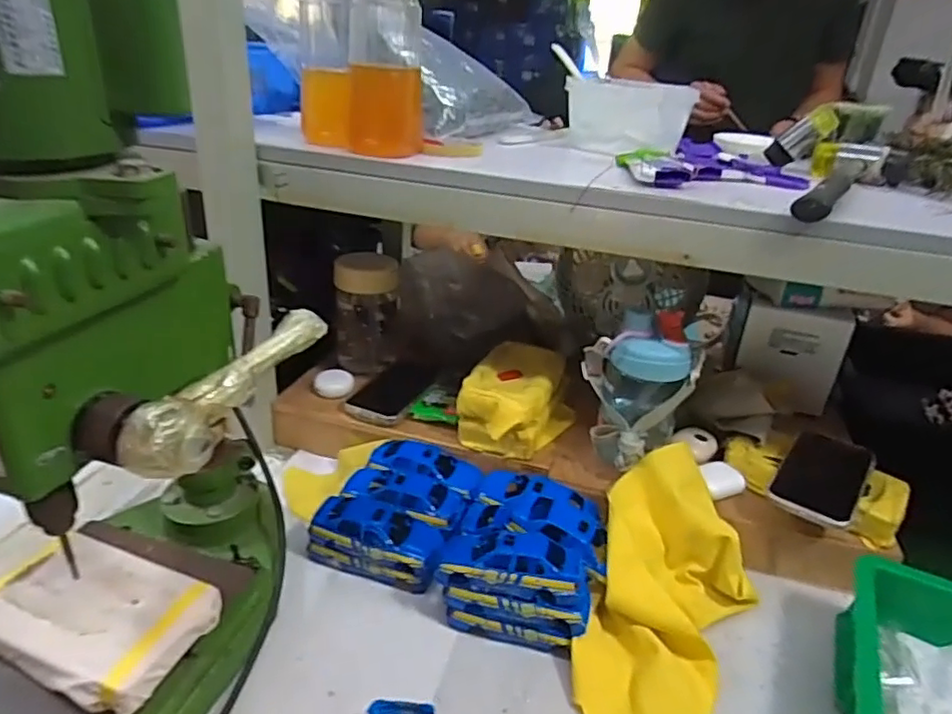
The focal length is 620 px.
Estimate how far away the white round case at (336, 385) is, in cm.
79.6
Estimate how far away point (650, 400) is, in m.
0.631
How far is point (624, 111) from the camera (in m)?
0.731
